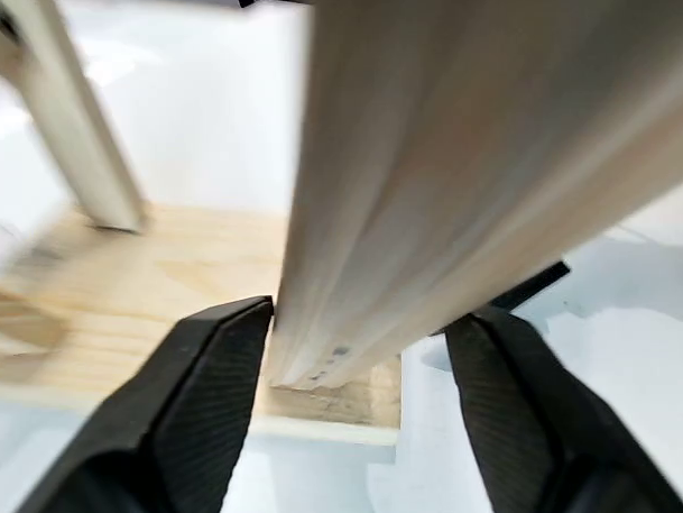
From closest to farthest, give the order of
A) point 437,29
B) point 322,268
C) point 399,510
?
point 437,29 → point 322,268 → point 399,510

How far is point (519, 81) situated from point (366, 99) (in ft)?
0.06

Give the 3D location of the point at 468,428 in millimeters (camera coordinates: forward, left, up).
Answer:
(75, -29, -40)

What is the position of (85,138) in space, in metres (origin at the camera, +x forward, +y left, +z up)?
(0.187, 0.133, 0.061)

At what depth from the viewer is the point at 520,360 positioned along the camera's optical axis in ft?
0.20

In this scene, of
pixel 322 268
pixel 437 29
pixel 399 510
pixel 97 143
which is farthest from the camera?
pixel 97 143

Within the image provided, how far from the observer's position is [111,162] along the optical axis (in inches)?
7.79

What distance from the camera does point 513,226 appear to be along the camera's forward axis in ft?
0.17

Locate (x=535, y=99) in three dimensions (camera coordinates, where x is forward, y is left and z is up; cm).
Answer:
(3.8, -2.1, 1.7)

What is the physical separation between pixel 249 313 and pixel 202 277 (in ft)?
0.39

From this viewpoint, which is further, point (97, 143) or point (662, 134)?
point (97, 143)

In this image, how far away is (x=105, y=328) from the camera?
16.6 centimetres

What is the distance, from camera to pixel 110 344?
0.16 meters

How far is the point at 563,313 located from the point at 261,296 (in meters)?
0.21

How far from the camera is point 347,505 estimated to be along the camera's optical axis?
139 mm

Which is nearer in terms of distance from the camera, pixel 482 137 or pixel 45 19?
pixel 482 137

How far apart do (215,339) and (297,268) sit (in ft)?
0.07

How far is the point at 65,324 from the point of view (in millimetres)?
169

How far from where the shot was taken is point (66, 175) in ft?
0.66

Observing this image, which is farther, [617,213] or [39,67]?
[39,67]

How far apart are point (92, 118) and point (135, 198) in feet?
0.15

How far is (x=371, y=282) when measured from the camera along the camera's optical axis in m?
0.06

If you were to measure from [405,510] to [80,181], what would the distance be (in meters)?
0.24
